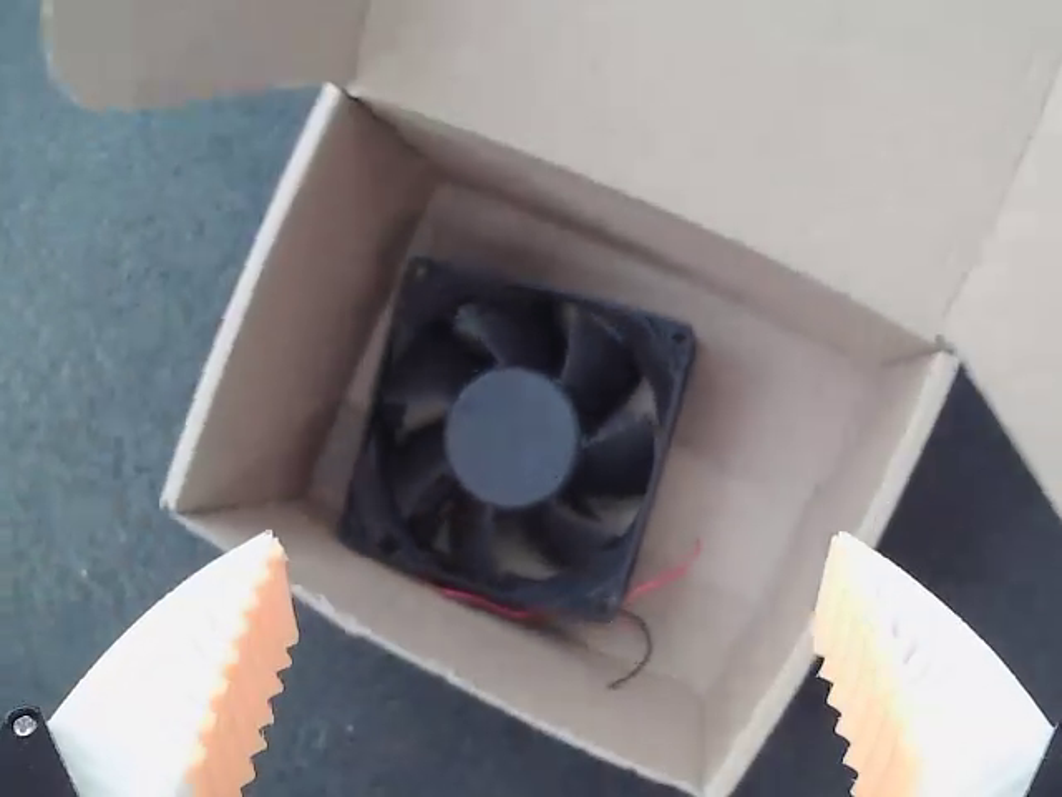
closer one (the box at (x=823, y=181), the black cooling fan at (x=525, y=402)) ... the box
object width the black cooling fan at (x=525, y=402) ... 94 millimetres
